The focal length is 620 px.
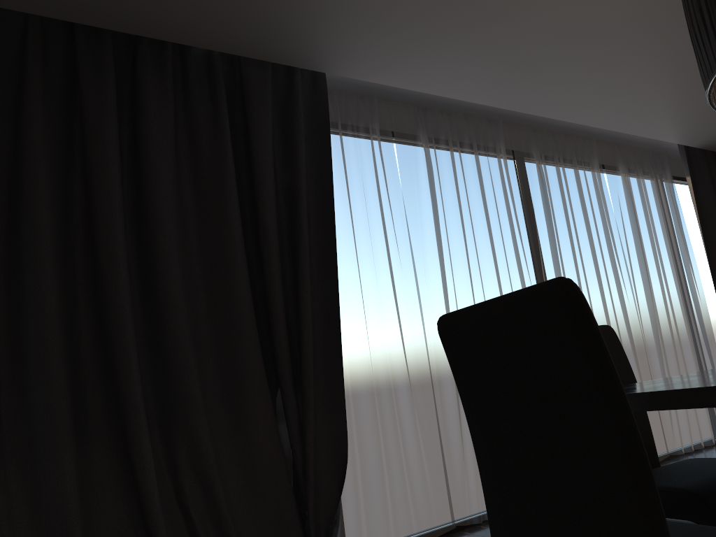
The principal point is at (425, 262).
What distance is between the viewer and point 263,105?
3189 mm

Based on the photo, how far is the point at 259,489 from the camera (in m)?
2.78

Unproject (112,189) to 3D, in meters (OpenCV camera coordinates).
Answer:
(-1.33, -0.31, 2.60)

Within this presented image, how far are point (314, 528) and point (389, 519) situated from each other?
542mm

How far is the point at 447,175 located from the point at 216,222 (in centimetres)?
173

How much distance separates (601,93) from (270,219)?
2.26 m

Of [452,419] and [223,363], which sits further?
[452,419]

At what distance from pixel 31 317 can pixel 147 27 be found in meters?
1.28

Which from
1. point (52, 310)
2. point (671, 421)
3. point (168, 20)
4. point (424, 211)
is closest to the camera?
point (52, 310)

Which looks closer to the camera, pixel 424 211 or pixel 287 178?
pixel 287 178

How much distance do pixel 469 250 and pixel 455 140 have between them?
0.79 metres

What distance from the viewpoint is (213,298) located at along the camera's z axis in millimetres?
2876

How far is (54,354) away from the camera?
232cm

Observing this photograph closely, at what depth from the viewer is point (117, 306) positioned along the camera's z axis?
8.15 ft

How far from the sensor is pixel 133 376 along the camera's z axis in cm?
244

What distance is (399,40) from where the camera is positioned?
3.00 m

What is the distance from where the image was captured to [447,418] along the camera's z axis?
3688mm

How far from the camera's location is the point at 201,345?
2.80 meters

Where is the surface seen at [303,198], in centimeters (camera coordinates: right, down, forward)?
(-64, -33, 320)

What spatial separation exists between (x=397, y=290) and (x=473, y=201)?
972mm

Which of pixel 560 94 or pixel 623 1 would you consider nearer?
pixel 623 1

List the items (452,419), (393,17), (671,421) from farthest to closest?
(671,421), (452,419), (393,17)

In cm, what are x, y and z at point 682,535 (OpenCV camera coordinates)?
(49, 52, 118)
